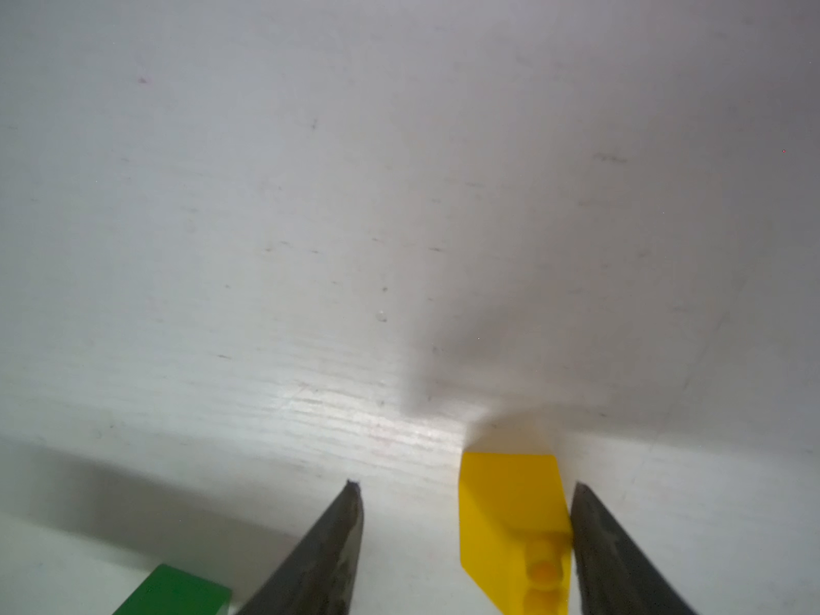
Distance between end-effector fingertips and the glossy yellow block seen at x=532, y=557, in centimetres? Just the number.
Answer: 2.2
